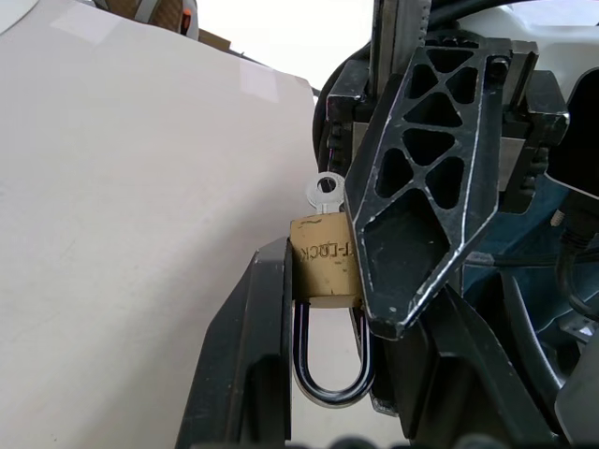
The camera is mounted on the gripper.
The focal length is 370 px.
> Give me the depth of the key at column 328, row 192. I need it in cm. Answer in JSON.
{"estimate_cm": 10.9}
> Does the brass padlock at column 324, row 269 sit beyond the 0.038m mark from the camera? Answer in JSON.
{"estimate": true}
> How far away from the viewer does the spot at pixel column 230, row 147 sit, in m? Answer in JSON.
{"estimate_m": 0.400}
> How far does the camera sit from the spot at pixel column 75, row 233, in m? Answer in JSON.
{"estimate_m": 0.249}
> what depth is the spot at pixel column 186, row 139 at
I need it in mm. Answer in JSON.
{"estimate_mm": 379}
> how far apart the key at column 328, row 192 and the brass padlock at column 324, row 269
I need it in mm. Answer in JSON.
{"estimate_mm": 31}
